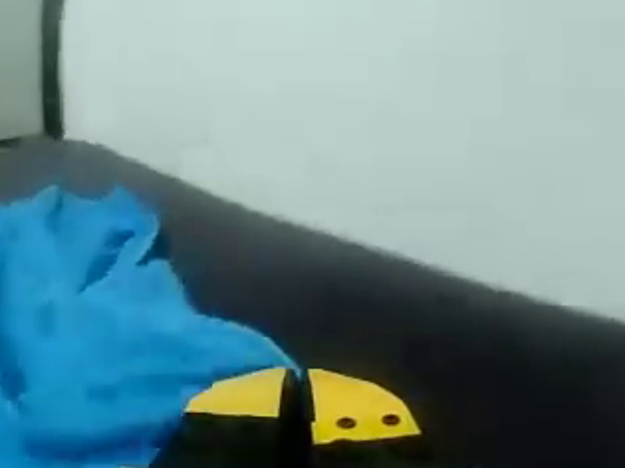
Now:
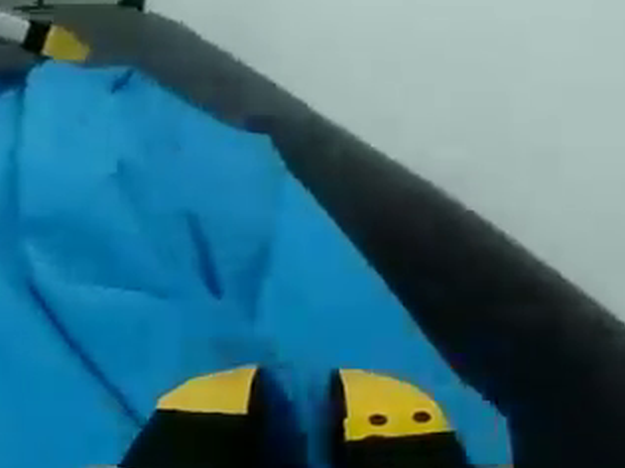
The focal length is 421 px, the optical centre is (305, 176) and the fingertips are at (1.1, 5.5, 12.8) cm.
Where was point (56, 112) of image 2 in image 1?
[0, 233]
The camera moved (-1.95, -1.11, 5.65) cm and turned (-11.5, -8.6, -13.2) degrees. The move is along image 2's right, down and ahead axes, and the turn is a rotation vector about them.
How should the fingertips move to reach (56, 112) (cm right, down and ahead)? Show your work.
Match in image 1: (0, 233)
Lens distortion: too large to triangulate
Estimated depth ~ 26.1 cm
Right of the camera ~ -17.8 cm
Down from the camera ~ -4.6 cm
Offset = (right, down, depth) - fingertips = (-17.8, -4.6, 26.1) - (1.1, 5.5, 12.8) = (-18.9, -10.1, 13.3) cm
Between the fingers? no
